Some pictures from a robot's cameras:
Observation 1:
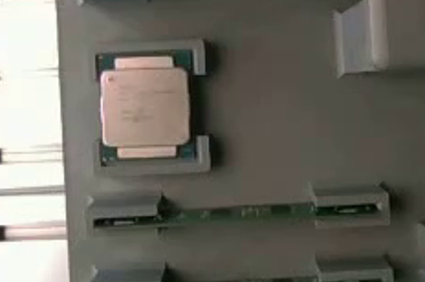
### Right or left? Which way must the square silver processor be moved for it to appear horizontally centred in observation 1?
right

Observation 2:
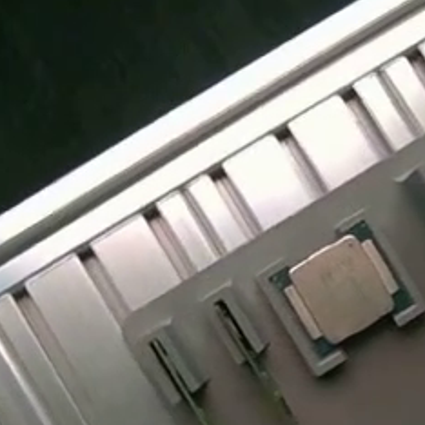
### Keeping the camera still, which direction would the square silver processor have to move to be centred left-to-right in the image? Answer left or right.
left

